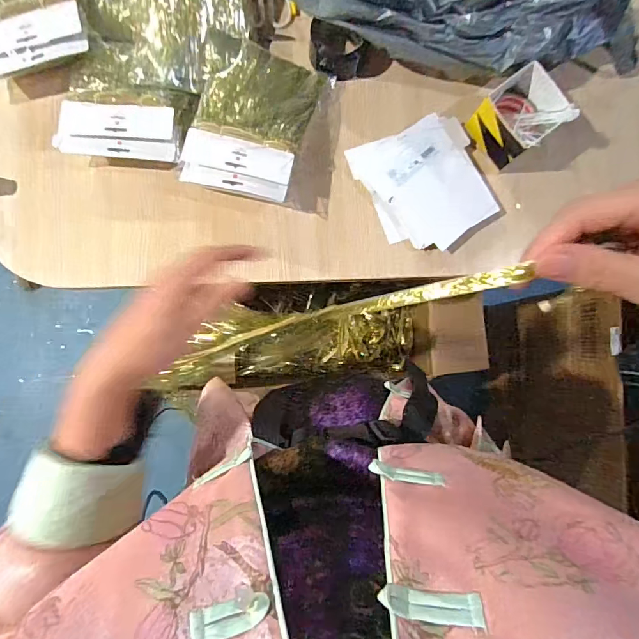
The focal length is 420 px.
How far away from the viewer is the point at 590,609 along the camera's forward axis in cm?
18.9

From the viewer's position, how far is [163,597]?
0.675 feet

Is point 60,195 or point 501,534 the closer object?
point 501,534

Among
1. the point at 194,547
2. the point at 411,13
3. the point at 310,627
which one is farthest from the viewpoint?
the point at 411,13

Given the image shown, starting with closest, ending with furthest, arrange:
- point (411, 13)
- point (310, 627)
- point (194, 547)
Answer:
point (310, 627), point (194, 547), point (411, 13)

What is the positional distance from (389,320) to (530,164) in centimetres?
51.9

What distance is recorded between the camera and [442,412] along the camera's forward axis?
415 millimetres

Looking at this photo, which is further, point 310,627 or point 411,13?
point 411,13

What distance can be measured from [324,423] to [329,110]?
0.561m

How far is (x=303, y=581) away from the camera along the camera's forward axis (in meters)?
0.220

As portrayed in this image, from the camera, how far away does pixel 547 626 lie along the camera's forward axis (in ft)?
0.610

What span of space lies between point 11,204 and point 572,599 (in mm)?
830

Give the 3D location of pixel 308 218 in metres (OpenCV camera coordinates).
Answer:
(-0.018, -0.171, 0.708)

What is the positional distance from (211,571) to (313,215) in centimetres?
58.2

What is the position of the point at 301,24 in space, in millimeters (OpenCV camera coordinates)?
(-31, -515, 727)

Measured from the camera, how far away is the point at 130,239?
68.0 centimetres

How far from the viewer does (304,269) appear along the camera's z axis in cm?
70.2

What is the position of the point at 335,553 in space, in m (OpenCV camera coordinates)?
(0.009, 0.133, 0.235)

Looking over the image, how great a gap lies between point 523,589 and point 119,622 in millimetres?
194

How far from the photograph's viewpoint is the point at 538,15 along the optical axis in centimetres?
63.3

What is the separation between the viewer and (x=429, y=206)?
2.286 feet

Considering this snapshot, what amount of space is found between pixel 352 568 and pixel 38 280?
25.85 inches

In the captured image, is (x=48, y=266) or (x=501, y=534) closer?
(x=501, y=534)
